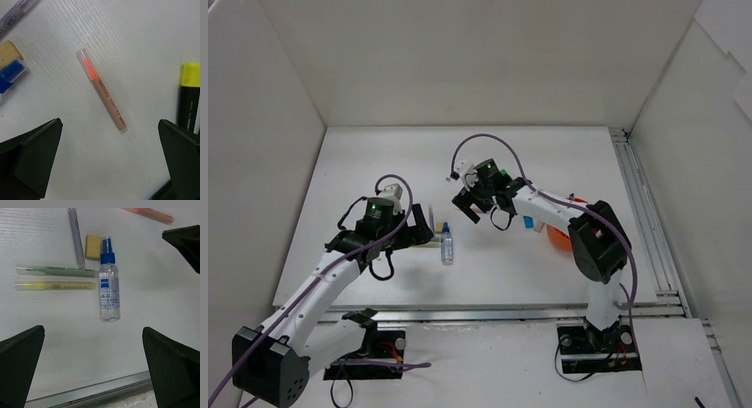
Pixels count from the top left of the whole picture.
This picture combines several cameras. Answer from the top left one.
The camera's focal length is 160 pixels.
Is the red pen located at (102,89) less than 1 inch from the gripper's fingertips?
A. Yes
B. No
B
